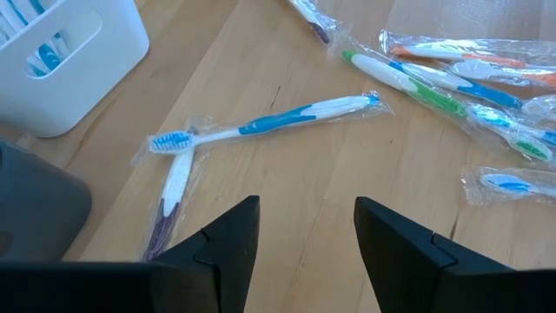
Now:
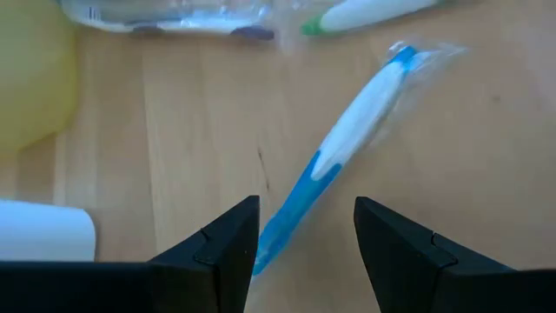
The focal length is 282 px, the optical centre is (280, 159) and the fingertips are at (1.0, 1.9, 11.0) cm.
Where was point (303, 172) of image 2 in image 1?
[297, 108]
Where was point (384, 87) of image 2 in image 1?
[356, 102]
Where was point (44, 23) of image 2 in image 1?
out of view
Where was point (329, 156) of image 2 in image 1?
[314, 110]
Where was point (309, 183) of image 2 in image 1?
[297, 114]
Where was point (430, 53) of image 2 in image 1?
[382, 105]
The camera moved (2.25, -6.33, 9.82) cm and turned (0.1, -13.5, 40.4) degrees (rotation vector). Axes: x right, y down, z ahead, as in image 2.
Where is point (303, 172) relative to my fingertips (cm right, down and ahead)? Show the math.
Same point in image 1: (297, 108)
Lens distortion: small
Corrected for the turn = (297, 108) rotated by (-0.1, 13.5, -40.4) degrees = (321, 85)
Parallax in y = 85 - 172 = -87 px
Pixels from centre = 85 - 159 = -74 px
Depth = (focal length * move down - pixels from centre * move ahead) / parallax = (282 * (-6.33) - (-74) * 9.82) / (-87) = (-1785.06 - (-726.68)) / (-87) = -1058.38 / (-87) = 12.2 cm
Right of the camera = (x - centre x) * depth / focal length = (303 - 280) * 12.2 / 282 = 1.0 cm
Down from the camera = (y - centre y) * depth / focal length = (172 - 159) * 12.2 / 282 = 0.6 cm
Offset = (right, down, depth) - fingertips = (1.0, 0.6, 12.2) - (1.0, 1.9, 11.0) = (0.0, -1.3, 1.2) cm
Between the fingers? no
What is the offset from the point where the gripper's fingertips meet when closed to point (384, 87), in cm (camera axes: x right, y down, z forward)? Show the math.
Same point in image 1: (356, 102)
Lens distortion: small
Corrected for the turn = (356, 102) rotated by (-0.1, 13.5, -40.4) degrees = (366, 37)
Parallax in y = 37 - 87 = -50 px
Pixels from centre = 37 - 159 = -122 px
Depth = (focal length * move down - pixels from centre * move ahead) / parallax = (282 * (-6.33) - (-122) * 9.82) / (-50) = (-1785.06 - (-1198.04)) / (-50) = -587.02 / (-50) = 11.7 cm
Right of the camera = (x - centre x) * depth / focal length = (384 - 280) * 11.7 / 282 = 4.3 cm
Down from the camera = (y - centre y) * depth / focal length = (87 - 159) * 11.7 / 282 = -3.0 cm
Offset = (right, down, depth) - fingertips = (4.3, -3.0, 11.7) - (1.0, 1.9, 11.0) = (3.3, -4.9, 0.7) cm
Between the fingers? no
